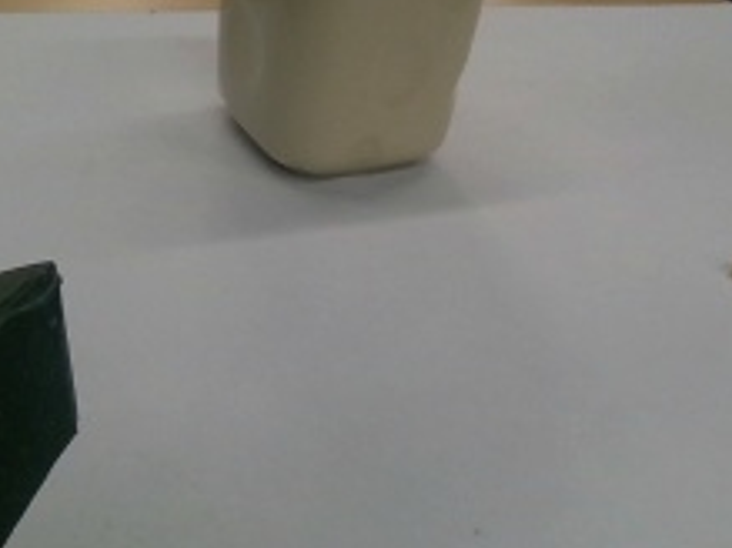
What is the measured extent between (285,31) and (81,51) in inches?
6.16

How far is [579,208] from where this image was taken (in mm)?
305

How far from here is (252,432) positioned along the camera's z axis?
0.606 ft

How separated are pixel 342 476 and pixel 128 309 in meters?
0.08

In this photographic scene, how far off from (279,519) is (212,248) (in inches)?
4.17

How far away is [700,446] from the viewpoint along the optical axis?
0.21 meters

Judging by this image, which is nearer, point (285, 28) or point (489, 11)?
point (285, 28)

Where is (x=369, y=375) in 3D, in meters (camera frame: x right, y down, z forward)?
(0.001, 0.029, 0.207)

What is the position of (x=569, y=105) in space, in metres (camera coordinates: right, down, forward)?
(0.110, -0.091, 0.395)

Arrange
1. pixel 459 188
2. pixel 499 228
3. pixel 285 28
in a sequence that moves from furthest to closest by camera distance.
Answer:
pixel 459 188, pixel 499 228, pixel 285 28

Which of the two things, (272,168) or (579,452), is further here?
(272,168)

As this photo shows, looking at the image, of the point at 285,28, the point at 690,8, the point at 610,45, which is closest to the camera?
the point at 285,28

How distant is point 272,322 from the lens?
219mm

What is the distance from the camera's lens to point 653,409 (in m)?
0.21

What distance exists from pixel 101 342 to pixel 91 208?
0.07 meters

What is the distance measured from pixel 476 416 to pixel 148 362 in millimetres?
91

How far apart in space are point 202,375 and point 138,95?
0.18 metres

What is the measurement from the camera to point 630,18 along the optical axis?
21.45 inches

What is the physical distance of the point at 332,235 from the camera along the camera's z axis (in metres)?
0.26

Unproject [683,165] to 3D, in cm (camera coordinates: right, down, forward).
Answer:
(15.5, -5.3, 35.5)

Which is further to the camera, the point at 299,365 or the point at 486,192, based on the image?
the point at 486,192

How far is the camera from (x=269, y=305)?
22.5cm

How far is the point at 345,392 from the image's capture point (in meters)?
0.20
